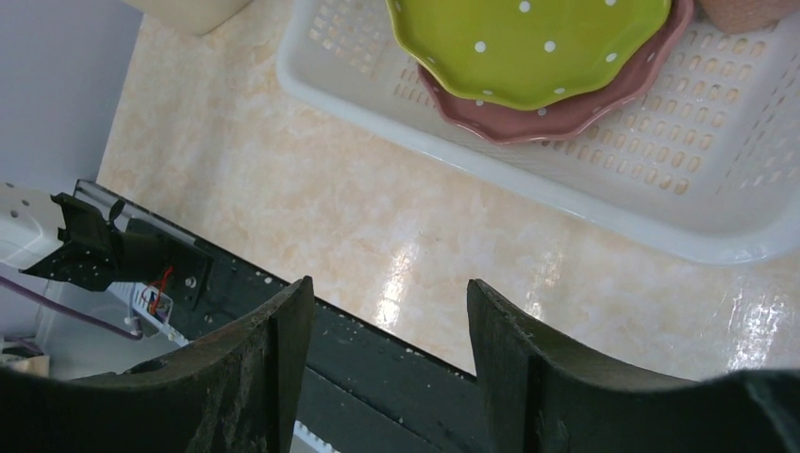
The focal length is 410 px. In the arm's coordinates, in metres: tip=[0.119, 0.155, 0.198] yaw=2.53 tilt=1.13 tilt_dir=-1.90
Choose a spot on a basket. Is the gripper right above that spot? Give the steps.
Basket: at (675, 174)
Where the gripper would land: (518, 297)
Error right in the image ≈ 0.110 m
Error up in the image ≈ 0.078 m
Image right, in the arm's axes = (cos(yaw), sin(yaw)) = (cos(2.53), sin(2.53)) = (-0.819, 0.574)
Image up, in the arm's axes = (-sin(yaw), cos(yaw)) = (-0.574, -0.819)
Move = error right · image right + error up · image up = 0.110 · (-0.819, 0.574) + 0.078 · (-0.574, -0.819) = (-0.135, -0.001) m
New position = tip + move = (0.119, 0.155) + (-0.135, -0.001) = (-0.016, 0.154) m
Length of the move = √((-0.135)² + (-0.001)²) = 0.135 m
Lined up (within 0.02 m)? 0.135 ≥ 0.02, so no
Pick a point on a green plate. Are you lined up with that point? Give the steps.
Green plate: at (518, 54)
Where the gripper would land: (518, 297)
Error right in the image ≈ 0.023 m
Error up in the image ≈ 0.162 m
Image right, in the arm's axes = (cos(yaw), sin(yaw)) = (cos(2.53), sin(2.53)) = (-0.819, 0.574)
Image up, in the arm's axes = (-sin(yaw), cos(yaw)) = (-0.574, -0.819)
Move = error right · image right + error up · image up = 0.023 · (-0.819, 0.574) + 0.162 · (-0.574, -0.819) = (-0.112, -0.119) m
New position = tip + move = (0.119, 0.155) + (-0.112, -0.119) = (0.007, 0.036) m
Length of the move = √((-0.112)² + (-0.119)²) = 0.163 m
Lined up (within 0.02 m)? 0.163 ≥ 0.02, so no
